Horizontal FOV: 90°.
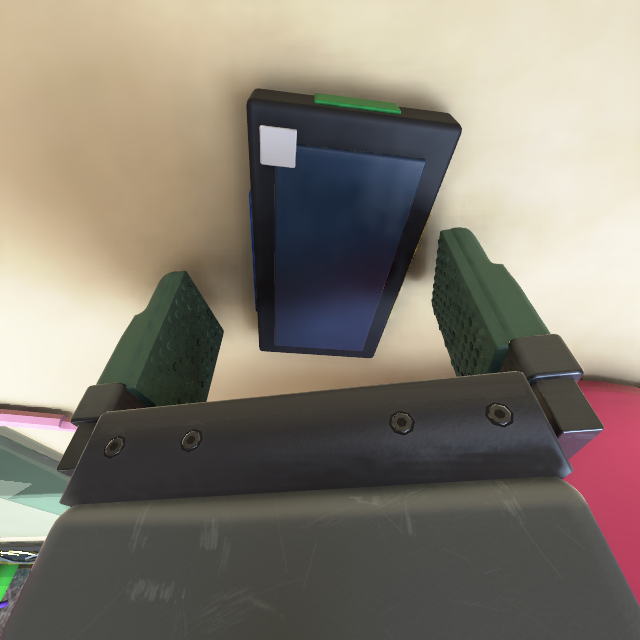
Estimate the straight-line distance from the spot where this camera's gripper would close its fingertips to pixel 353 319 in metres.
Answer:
0.023

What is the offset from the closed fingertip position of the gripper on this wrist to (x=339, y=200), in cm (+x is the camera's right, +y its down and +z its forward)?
(0.8, -2.5, -3.0)

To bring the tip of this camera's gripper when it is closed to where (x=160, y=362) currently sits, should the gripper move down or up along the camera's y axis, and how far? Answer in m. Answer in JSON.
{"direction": "down", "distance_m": 0.027}

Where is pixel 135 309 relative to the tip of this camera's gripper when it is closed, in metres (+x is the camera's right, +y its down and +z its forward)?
(-0.091, 0.008, 0.029)

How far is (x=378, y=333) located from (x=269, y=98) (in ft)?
0.335

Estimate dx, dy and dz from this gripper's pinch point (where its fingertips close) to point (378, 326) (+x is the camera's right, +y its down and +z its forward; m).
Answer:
(0.029, 0.016, 0.017)

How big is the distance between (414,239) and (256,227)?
2.20 inches

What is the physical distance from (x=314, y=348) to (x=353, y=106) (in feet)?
0.341

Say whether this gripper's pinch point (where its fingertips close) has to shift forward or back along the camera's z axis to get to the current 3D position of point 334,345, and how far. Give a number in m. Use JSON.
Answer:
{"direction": "forward", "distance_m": 0.024}

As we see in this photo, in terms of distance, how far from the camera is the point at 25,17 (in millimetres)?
81

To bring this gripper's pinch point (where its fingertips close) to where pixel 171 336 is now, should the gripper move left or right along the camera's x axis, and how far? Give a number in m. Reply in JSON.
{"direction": "left", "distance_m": 0.049}

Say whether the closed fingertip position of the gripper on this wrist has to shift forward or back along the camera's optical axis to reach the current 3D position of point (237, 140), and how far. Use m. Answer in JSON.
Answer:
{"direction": "back", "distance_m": 0.029}

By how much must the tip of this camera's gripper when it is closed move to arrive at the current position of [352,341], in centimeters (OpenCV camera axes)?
(1.7, 2.4, 2.2)

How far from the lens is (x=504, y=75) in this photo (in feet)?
0.294

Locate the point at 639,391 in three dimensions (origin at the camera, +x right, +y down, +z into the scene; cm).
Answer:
(20.5, 4.6, 20.3)

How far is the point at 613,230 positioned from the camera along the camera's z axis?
4.96 inches

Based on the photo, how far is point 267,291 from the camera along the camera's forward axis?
0.431ft

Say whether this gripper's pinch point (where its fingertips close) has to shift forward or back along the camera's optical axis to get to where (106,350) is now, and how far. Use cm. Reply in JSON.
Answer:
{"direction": "forward", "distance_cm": 5.4}

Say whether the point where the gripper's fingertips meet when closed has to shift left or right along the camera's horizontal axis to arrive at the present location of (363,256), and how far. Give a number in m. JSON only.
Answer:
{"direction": "right", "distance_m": 0.018}

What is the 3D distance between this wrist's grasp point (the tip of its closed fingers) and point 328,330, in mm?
25
